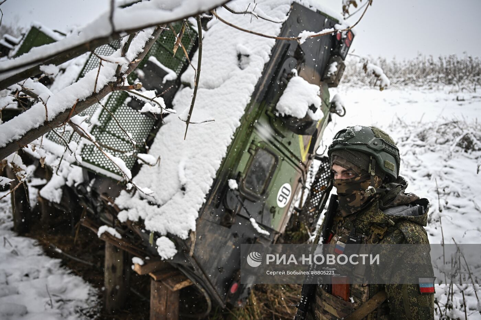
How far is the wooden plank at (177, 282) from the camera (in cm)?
299.0
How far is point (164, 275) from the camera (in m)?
3.053
